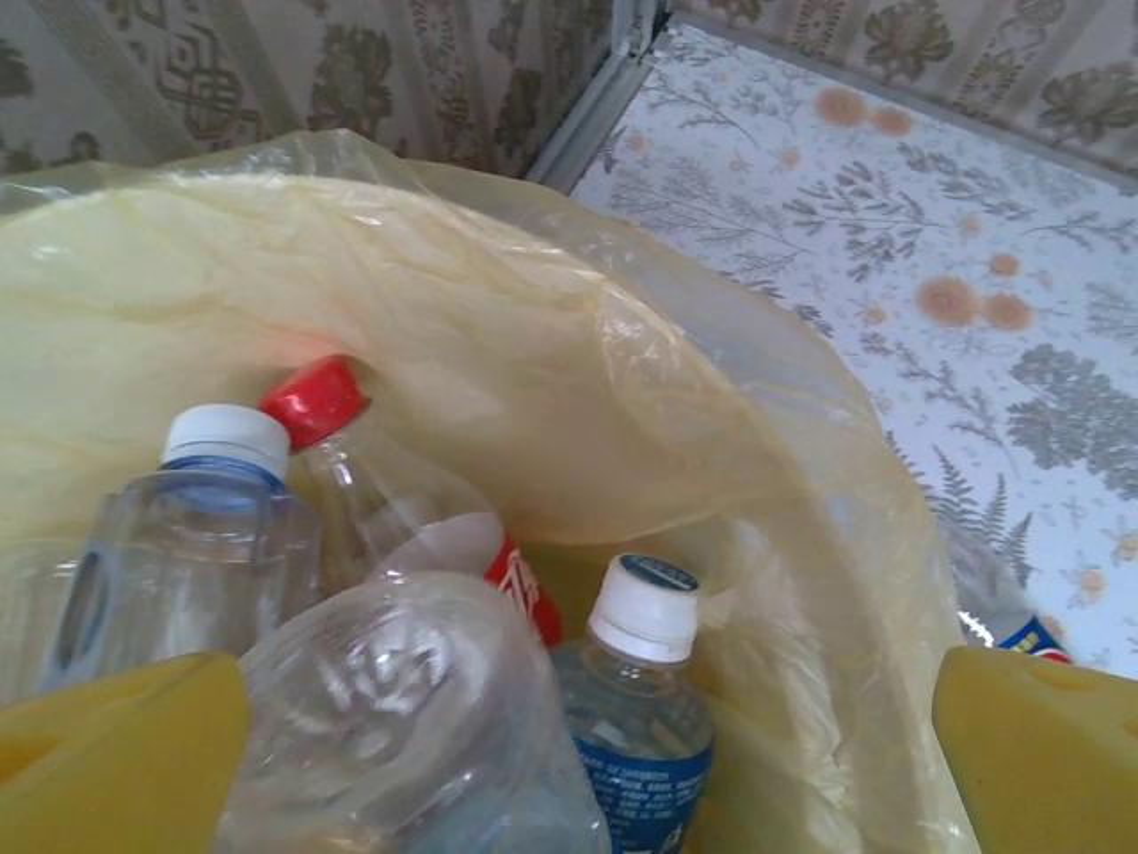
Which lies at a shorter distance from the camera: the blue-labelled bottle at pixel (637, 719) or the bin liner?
bin liner
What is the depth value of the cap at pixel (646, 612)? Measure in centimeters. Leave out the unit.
19.1
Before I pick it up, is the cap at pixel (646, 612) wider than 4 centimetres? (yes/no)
no
